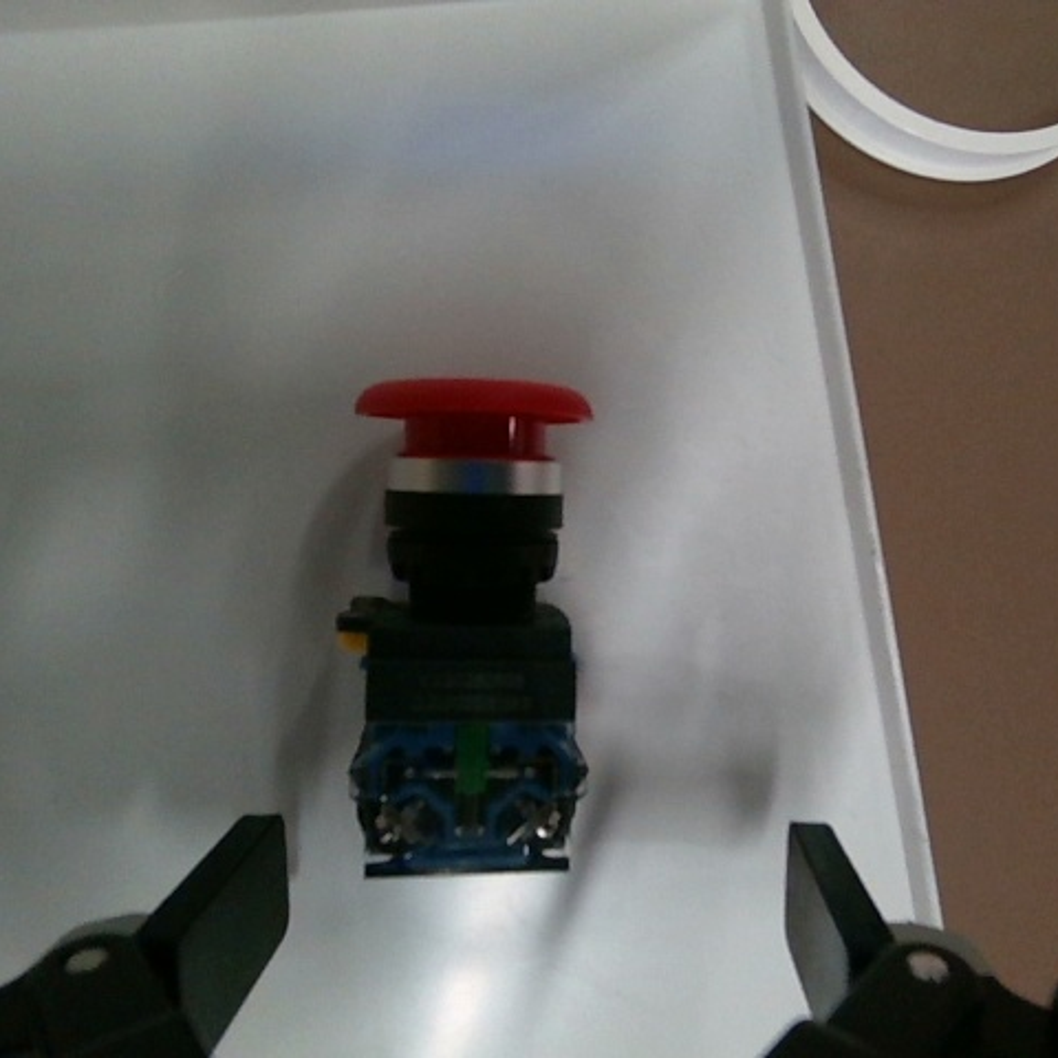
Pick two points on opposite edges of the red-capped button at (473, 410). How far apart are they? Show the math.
Physical size ≈ 1.2 cm
Opposite edges: (473, 380), (473, 457)
Size in pixels = 457 - 380 = 77 px
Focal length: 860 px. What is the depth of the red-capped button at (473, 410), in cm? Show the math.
Depth = focal length · physical size / size in pixels = 860 · 1.2 / 77 = 13.4 cm
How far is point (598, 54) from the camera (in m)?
0.166
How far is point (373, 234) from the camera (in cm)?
16.0
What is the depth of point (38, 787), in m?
0.150
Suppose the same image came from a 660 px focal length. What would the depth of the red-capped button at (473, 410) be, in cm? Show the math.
Depth = focal length · physical size / size in pixels = 660 · 1.2 / 77 = 10.3 cm
